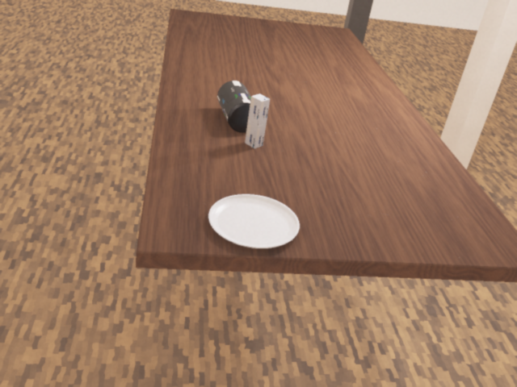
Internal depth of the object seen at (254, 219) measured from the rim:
8 mm
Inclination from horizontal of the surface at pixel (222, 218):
1 degree
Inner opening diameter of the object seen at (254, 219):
135 mm
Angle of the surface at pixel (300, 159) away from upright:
90 degrees
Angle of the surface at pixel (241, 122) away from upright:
0 degrees
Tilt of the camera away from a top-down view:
58 degrees
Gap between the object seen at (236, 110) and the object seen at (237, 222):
240 mm
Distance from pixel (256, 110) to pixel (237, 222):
272 mm
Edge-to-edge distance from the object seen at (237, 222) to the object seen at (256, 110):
182 mm
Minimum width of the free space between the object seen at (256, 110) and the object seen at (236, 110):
30 mm
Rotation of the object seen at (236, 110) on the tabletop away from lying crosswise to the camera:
76 degrees
